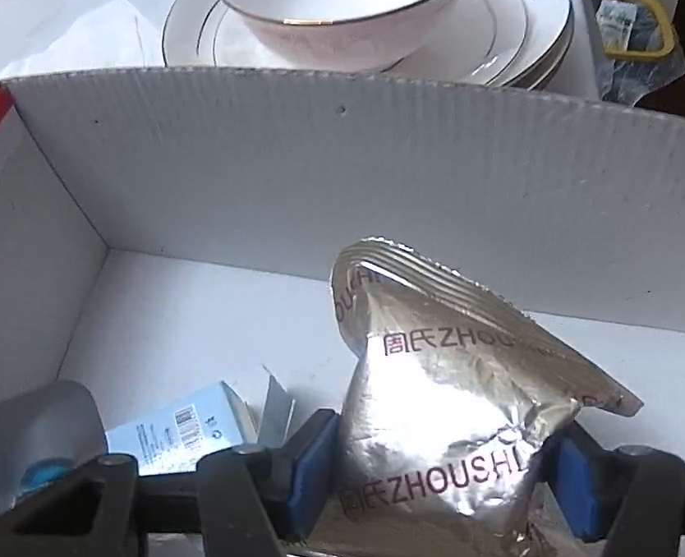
How far into the scene is point (488, 481), counting from the camera?

11.9 centimetres

Quick one: depth of point (29, 365)?

23.0 centimetres

Is it the case that point (154, 56) lies farther from the camera than point (609, 194)? True or false?

true

How far would I have to move to get from point (154, 56) to point (595, 236) in a straight line?

29.7 centimetres

Can you tell how far point (520, 218) is from the camera?

18.6 centimetres

Is point (595, 236) more distant from the camera than 37 centimetres? True or false?

false

Point (437, 205): less than 40 centimetres from camera? True or false?

true

how far is point (609, 194) from point (520, 218) in real life

3.1 centimetres

